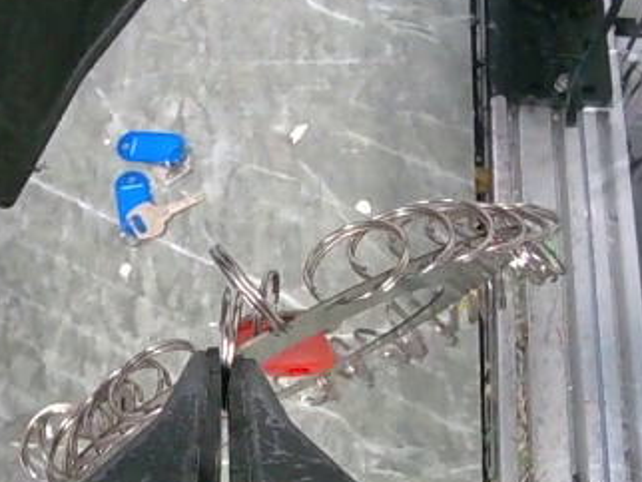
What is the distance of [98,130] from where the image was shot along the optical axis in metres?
0.535

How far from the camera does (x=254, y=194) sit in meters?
0.520

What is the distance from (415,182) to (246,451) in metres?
0.444

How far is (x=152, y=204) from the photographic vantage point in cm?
50.9

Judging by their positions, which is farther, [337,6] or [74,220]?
[337,6]

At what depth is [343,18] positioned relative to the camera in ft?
1.925

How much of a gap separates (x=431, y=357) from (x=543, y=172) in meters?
0.153

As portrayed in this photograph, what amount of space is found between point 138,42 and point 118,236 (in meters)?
0.157

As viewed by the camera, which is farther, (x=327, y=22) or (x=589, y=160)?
(x=327, y=22)

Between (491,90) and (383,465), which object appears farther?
(491,90)

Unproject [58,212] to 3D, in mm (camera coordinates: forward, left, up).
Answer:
(507, 175, 19)

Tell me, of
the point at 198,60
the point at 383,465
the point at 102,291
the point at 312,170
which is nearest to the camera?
the point at 383,465

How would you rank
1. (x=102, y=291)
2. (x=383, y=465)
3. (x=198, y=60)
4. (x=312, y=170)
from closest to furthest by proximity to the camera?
(x=383, y=465)
(x=102, y=291)
(x=312, y=170)
(x=198, y=60)

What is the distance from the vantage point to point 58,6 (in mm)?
129

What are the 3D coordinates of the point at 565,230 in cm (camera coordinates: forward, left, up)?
(52.0, -15.5, 0.6)

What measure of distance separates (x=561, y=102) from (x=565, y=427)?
219 millimetres

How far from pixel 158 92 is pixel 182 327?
178 mm

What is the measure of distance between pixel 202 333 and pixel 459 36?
287 mm

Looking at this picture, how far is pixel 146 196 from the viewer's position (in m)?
0.513

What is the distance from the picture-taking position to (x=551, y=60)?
0.556 metres

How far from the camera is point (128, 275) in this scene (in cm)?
49.0

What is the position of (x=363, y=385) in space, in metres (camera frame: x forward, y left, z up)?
(0.466, -0.025, -0.086)

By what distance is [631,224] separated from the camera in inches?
20.57
